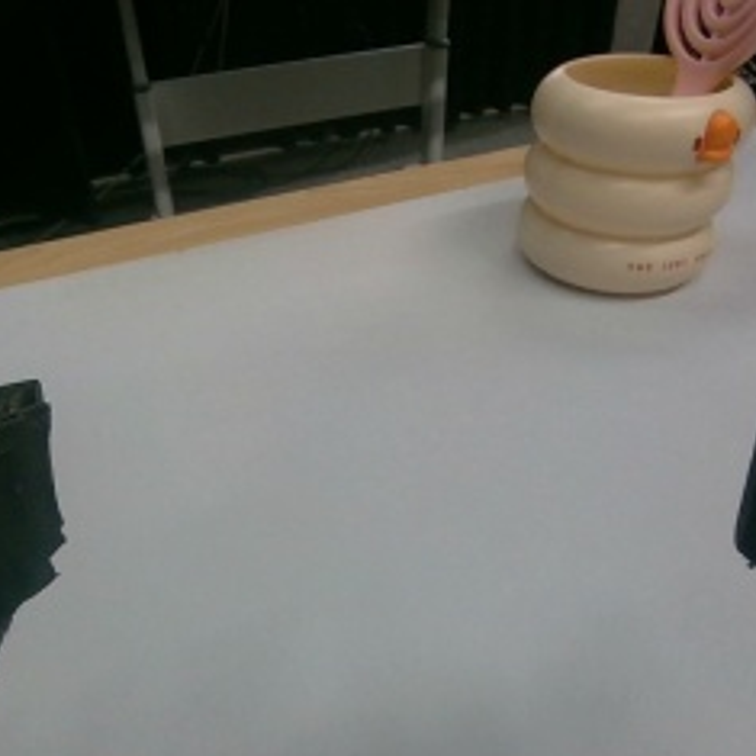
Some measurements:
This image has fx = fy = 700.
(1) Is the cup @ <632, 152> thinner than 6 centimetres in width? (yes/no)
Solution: no
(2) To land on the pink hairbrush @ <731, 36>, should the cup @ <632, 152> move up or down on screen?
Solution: up
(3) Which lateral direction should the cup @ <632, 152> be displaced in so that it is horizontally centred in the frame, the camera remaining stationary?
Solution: left
